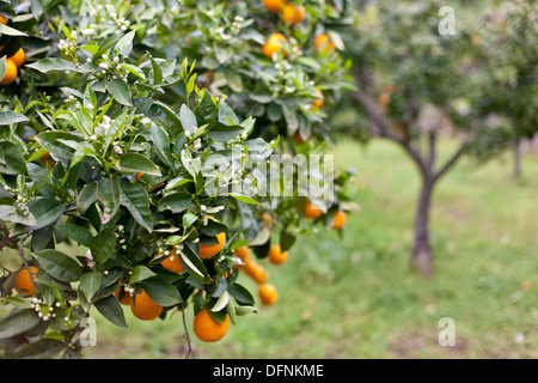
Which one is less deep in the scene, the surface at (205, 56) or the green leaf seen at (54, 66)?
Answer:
The green leaf seen at (54, 66)
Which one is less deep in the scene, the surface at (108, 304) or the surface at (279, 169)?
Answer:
The surface at (108, 304)
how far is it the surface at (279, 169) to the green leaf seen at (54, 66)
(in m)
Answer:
Approximately 0.49 m
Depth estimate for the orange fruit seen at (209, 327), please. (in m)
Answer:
Approximately 1.38 m
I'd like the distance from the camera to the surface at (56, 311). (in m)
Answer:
Approximately 1.30 m
